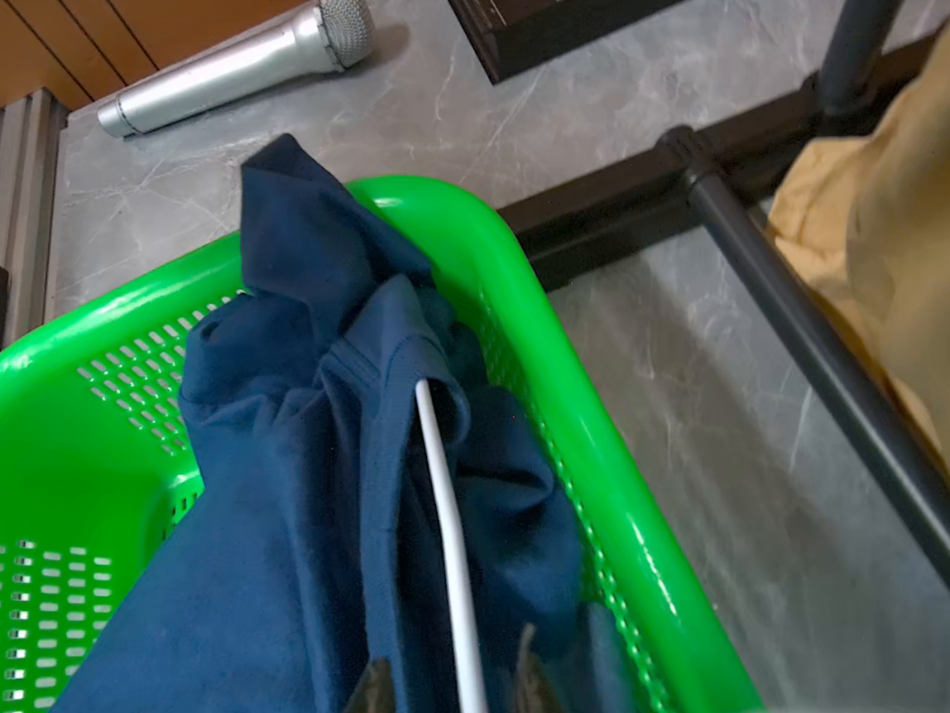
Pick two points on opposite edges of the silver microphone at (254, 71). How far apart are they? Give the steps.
True span ~ 23.3 cm
Opposite edges: (115, 137), (371, 16)
Apparent span = sqrt((371 - 115)**2 + (137 - 16)**2) = 283 px
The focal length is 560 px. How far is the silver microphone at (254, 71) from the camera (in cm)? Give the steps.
Depth = focal length * true span / apparent span = 560 * 23.3 / 283 = 46.1 cm
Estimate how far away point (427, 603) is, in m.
0.153
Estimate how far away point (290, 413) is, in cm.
19.2
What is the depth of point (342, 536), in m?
0.171
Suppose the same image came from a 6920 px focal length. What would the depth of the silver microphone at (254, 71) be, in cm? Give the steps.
Depth = focal length * true span / apparent span = 6920 * 23.3 / 283 = 569.7 cm
